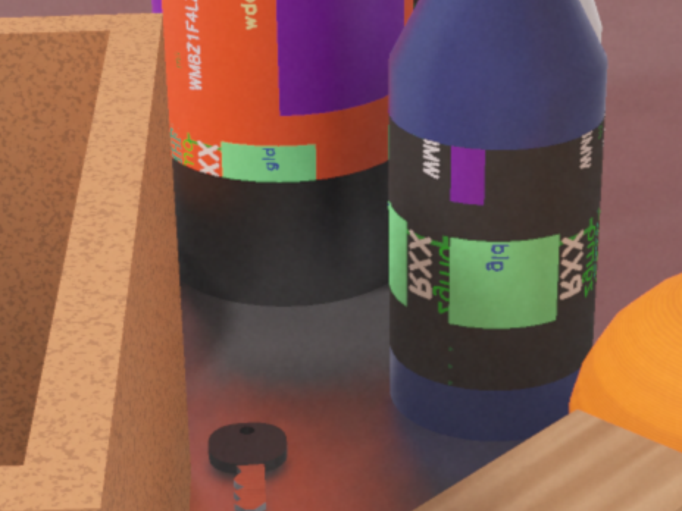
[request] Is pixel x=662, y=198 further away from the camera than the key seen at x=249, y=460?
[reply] yes
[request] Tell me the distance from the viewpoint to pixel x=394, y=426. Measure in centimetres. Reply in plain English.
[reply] Its depth is about 48.7cm.
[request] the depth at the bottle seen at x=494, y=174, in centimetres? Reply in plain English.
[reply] Around 44.7cm.
